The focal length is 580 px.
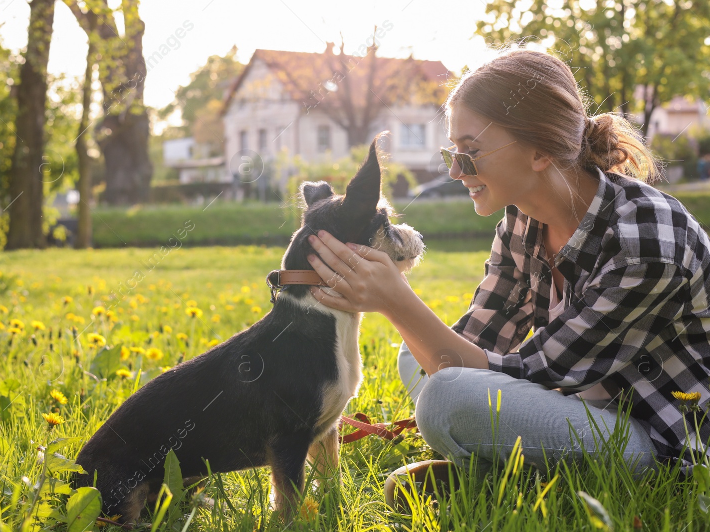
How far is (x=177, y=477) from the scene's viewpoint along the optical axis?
2096 mm

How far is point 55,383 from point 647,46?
2061cm

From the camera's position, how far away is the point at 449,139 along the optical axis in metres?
2.69

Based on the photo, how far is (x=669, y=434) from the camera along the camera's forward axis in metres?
2.36

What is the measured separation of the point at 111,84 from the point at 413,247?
1259 cm

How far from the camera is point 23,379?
3.65 m

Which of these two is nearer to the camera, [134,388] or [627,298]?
[627,298]

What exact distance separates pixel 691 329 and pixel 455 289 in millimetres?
6270

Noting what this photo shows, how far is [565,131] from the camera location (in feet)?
8.17

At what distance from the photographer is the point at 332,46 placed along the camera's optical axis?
23.5 m

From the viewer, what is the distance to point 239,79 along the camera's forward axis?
129 ft

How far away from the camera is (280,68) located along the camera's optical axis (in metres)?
30.3

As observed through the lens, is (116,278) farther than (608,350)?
Yes

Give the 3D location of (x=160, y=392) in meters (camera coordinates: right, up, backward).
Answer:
(-0.81, -0.53, -2.40)

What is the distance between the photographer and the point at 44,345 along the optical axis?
4380 mm

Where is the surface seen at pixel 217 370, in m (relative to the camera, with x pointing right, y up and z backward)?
(-0.59, -0.44, -2.44)

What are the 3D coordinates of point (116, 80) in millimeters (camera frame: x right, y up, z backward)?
(-5735, 4462, -13747)

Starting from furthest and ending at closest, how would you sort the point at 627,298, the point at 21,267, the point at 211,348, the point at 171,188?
the point at 171,188 > the point at 21,267 > the point at 211,348 > the point at 627,298

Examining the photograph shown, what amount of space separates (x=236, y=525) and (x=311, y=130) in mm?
37227

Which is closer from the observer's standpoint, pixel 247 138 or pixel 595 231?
pixel 595 231

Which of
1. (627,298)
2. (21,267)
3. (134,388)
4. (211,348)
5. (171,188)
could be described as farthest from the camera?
(171,188)

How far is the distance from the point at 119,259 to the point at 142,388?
12464mm

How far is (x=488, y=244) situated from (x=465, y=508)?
1691cm
